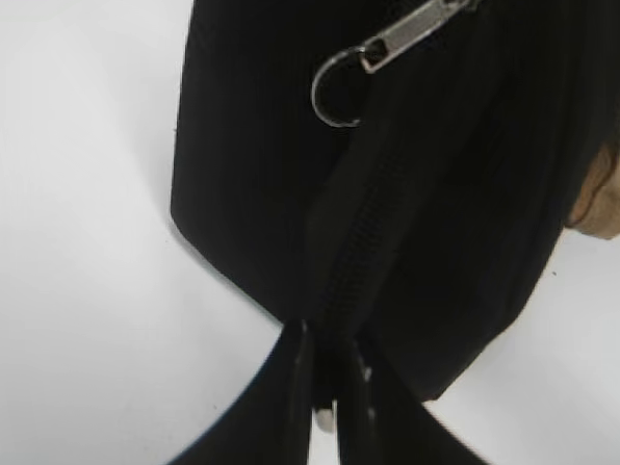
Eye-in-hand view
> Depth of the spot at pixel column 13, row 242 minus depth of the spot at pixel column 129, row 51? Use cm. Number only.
-6.2
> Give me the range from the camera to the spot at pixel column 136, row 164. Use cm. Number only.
25.5
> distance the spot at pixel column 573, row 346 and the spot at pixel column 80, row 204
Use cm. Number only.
23.7
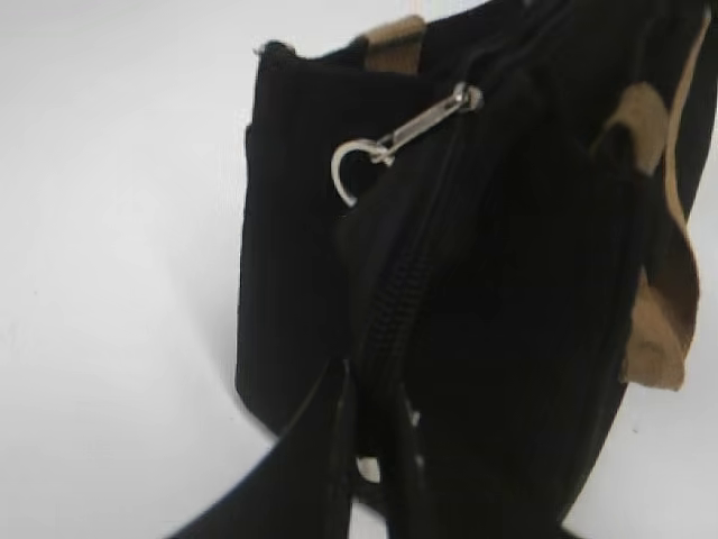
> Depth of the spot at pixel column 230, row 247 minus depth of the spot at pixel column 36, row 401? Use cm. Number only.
6.9
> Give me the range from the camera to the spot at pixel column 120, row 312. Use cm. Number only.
28.2
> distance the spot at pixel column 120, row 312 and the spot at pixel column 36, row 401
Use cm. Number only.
5.5
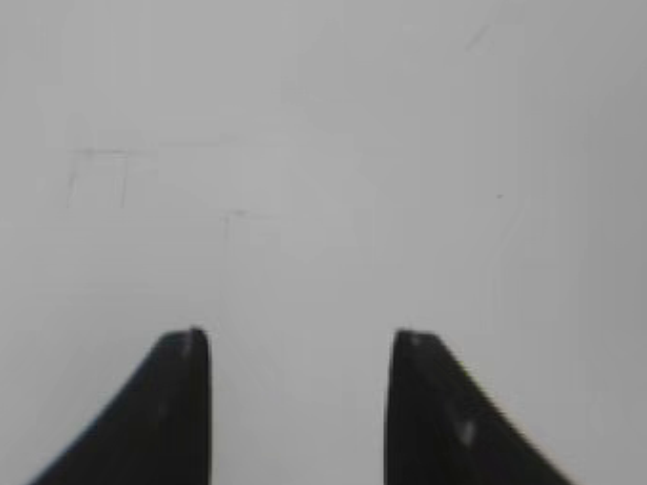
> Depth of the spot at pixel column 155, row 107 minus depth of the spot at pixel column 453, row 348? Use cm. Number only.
6.8
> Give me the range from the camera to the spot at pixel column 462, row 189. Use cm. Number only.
40.2
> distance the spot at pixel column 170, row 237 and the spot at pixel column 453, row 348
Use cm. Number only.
12.0
